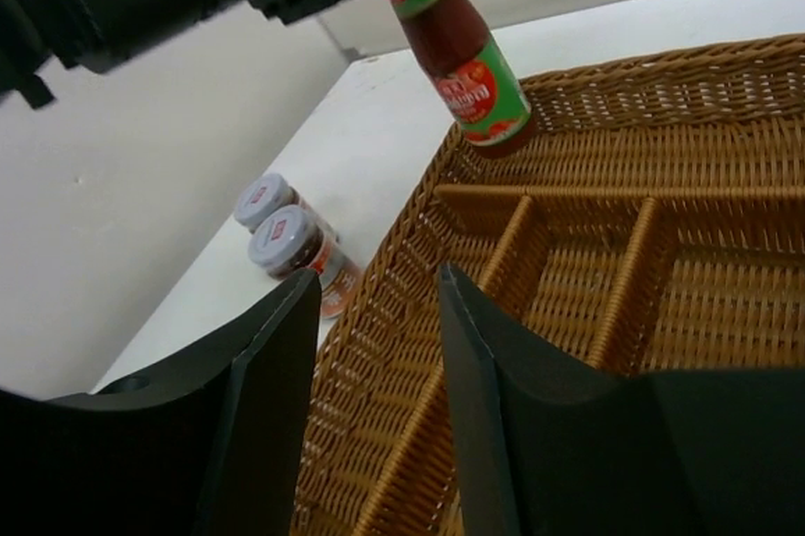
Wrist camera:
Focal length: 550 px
Operator: What forward advance puts the fingertips level with the wicker tray @ [659, 233]?
A: 0.11 m
B: 0.19 m
Robot: A
Operator: The white-lidded jar @ [290, 242] is on the left or the right of the end effector?
A: right
B: left
Robot: B
Operator: gripper has to go right for the wicker tray @ [659, 233]?
A: Yes
B: No
Robot: A
Operator: How much does the wrist need to advance for the fingertips to be even with the white-lidded jar @ [290, 242]?
A: 0.18 m
B: 0.11 m
Robot: A
